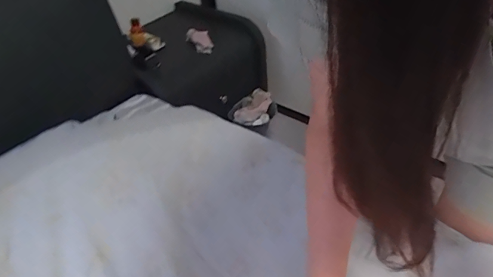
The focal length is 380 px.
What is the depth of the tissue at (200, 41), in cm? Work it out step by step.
Edge pixels: (186, 40), (211, 40)
Physical size: about 8.3 cm
Size in pixels = 211 - 186 = 25 px
Depth = focal length * physical size / size in pixels = 380 * 8.3 / 25 = 126.2 cm
